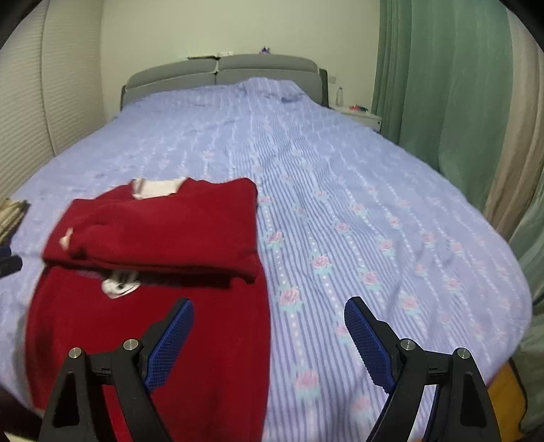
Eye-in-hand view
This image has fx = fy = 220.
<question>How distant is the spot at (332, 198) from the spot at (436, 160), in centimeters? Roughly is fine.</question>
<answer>Somewhere around 137 centimetres.</answer>
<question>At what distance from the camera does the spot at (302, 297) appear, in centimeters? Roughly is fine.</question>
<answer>I'd say 22 centimetres.</answer>
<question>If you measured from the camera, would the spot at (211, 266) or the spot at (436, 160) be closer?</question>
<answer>It looks like the spot at (211, 266) is nearer.</answer>
